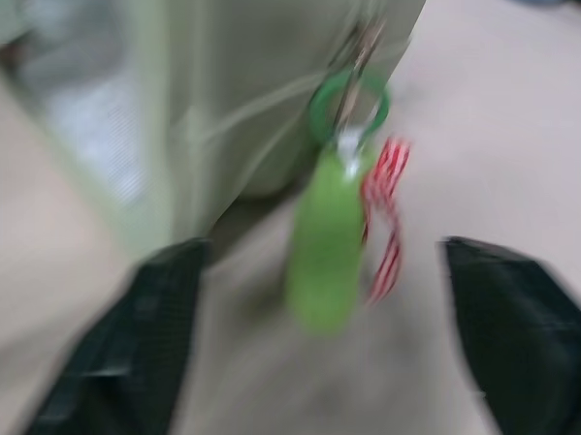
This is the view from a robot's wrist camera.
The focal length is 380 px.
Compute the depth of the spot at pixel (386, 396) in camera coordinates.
5.0in
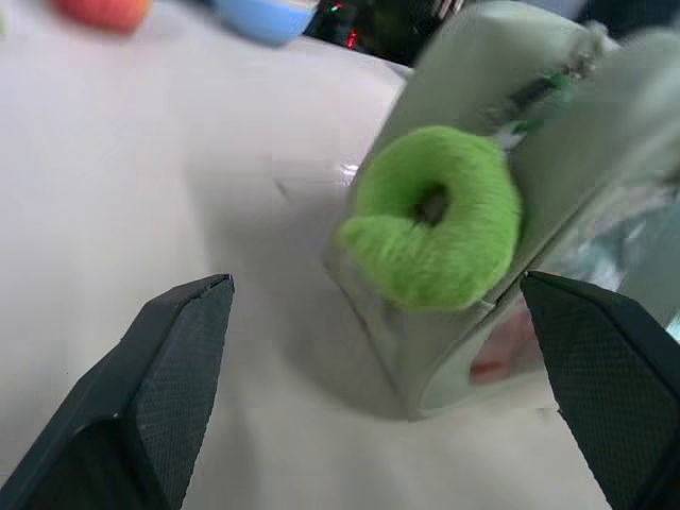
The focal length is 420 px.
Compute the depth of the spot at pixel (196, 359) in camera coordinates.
3.1in
